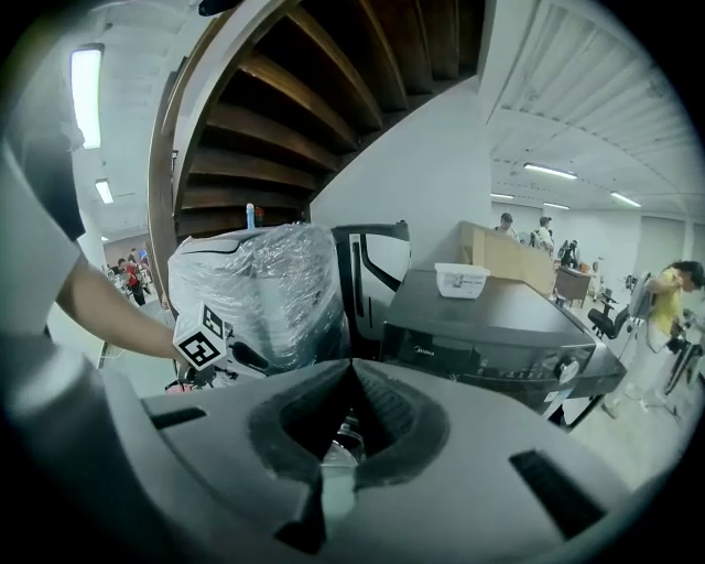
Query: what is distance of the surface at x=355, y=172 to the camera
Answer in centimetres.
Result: Approximately 135.7 cm.
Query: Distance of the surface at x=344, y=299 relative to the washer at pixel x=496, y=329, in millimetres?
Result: It's about 953 mm.
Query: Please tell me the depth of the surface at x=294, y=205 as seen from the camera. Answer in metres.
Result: Roughly 1.546 m.
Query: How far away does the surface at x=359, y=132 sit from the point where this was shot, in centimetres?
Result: Depth: 114.5 cm.
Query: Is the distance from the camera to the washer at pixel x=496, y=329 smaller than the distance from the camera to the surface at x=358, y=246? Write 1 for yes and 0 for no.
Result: 1
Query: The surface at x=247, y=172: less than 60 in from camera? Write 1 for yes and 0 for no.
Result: 1
